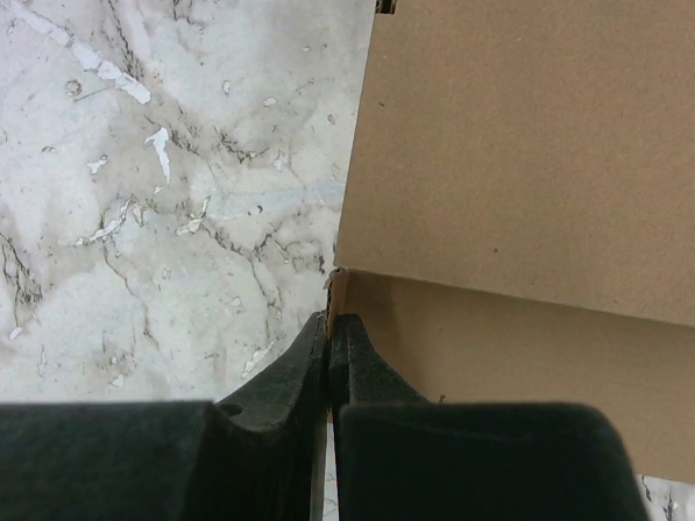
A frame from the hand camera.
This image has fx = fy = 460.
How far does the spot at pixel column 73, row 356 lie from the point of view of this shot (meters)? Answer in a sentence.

The spot at pixel column 73, row 356 has a depth from the camera of 0.179 m.

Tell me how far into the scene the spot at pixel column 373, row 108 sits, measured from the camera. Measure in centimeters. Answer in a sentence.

The distance between the lens and the spot at pixel column 373, row 108 is 11.0 cm.

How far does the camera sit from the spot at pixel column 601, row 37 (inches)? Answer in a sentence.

The distance from the camera to the spot at pixel column 601, row 37 is 4.1 in.

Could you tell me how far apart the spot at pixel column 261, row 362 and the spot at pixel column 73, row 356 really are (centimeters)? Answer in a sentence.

The estimated distance from the spot at pixel column 73, row 356 to the spot at pixel column 261, row 362 is 7.4 cm.

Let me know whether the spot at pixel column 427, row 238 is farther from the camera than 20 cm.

No

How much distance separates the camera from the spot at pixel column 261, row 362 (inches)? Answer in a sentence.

The distance between the lens and the spot at pixel column 261, row 362 is 6.9 in.

